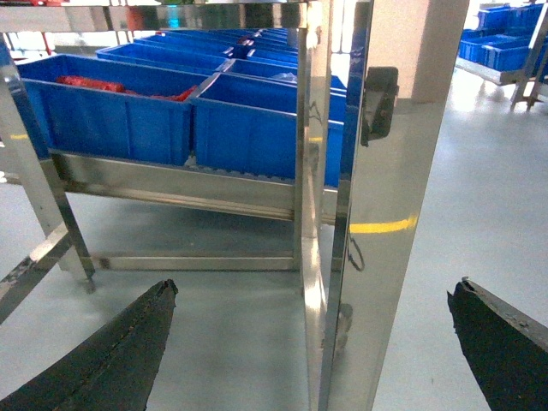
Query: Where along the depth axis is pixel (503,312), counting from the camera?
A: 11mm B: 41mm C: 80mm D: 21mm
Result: C: 80mm
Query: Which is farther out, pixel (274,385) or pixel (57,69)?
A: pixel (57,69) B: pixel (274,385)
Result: A: pixel (57,69)
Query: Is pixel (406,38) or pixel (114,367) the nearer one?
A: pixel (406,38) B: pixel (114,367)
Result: B: pixel (114,367)
